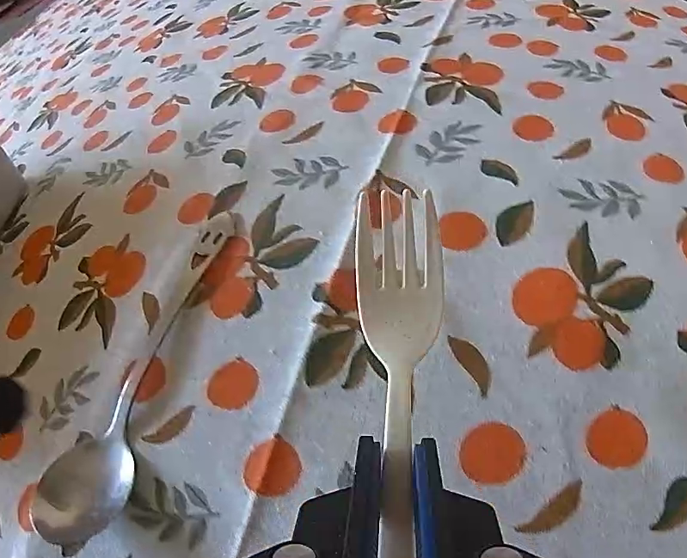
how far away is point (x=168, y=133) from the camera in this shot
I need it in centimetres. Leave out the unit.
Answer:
31.6
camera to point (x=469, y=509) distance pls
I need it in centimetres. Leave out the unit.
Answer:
9.3
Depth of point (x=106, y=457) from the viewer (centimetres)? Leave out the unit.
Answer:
18.3
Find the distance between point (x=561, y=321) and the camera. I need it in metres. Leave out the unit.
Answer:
0.180
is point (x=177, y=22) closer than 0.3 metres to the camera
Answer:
No.
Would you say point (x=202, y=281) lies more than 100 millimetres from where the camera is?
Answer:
Yes.
